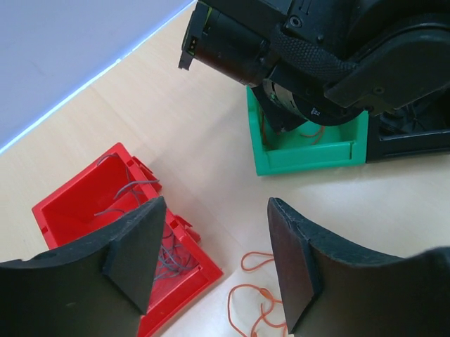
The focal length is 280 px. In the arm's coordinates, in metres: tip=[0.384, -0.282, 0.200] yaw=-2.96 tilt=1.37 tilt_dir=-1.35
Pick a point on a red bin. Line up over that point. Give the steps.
Red bin: pixel (69, 210)
Going straight down, the gripper lands at: (253, 259)
Error right in the picture ~ -0.204 m
Error up in the picture ~ 0.051 m
Picture right, in the arm's axes = (cos(yaw), sin(yaw)) = (cos(-2.96), sin(-2.96)) = (-0.984, -0.181)
Picture up, in the arm's axes = (-sin(yaw), cos(yaw)) = (0.181, -0.984)
Move = error right * picture right + error up * picture up = -0.204 * (-0.984, -0.181) + 0.051 * (0.181, -0.984) = (0.210, -0.013) m
Target = tip + move = (0.384, -0.282) + (0.210, -0.013) = (0.594, -0.295) m
Distance to move = sqrt(0.210**2 + (-0.013)**2) = 0.210 m
Lined up already (within 0.02 m)? 0.210 >= 0.02, so no
